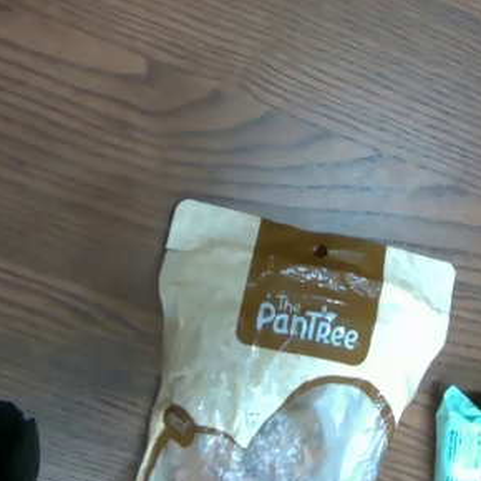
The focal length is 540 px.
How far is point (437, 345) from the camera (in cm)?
29.4
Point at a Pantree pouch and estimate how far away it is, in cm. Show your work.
Pixel: (287, 378)
Edge pixels: (162, 373), (398, 419)
Size in pixels = √((398 − 162)² + (419 − 373)²) = 240 px
Physical size ≈ 12.8 cm
Distance = focal length × physical size / size in pixels = 540 × 12.8 / 240 = 28.8 cm
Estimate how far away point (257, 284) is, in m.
0.269
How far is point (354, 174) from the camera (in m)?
0.298
